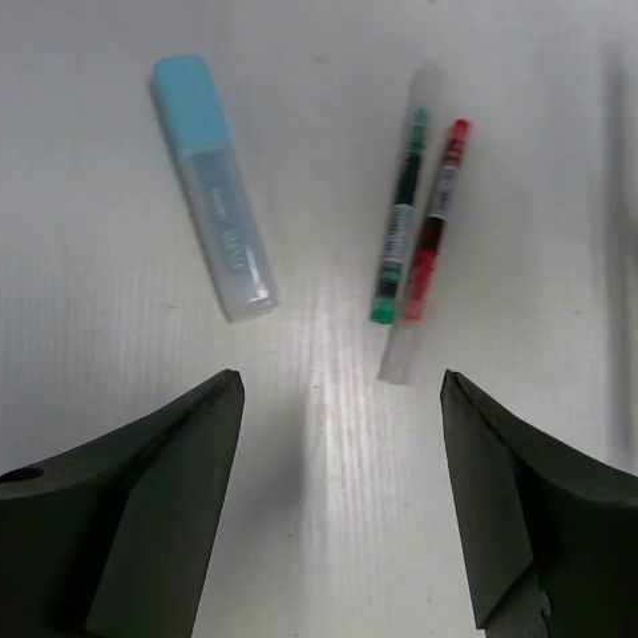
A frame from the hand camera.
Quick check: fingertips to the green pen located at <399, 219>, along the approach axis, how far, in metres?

0.118m.

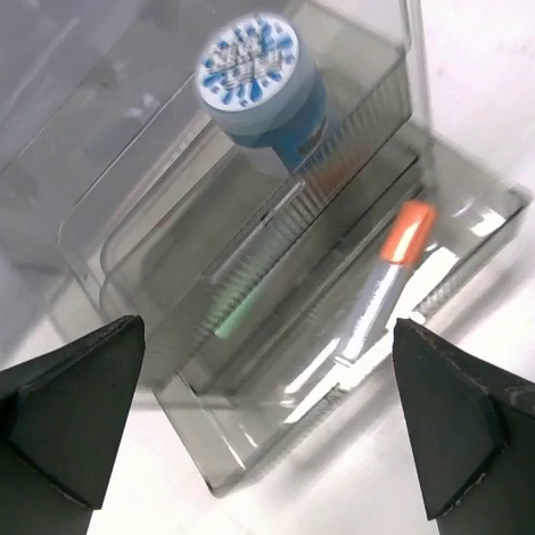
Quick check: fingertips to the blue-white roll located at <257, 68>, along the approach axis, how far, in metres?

0.141m.

